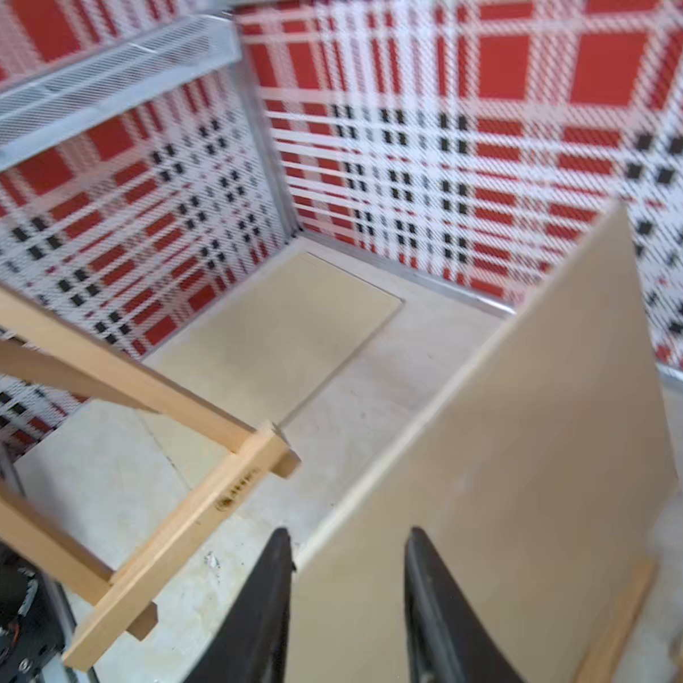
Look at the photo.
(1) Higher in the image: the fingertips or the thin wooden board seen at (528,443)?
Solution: the thin wooden board seen at (528,443)
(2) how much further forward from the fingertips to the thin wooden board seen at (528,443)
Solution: 136 mm
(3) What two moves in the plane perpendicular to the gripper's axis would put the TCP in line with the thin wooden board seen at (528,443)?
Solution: right by 124 mm / down by 85 mm
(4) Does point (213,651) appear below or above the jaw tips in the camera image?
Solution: below
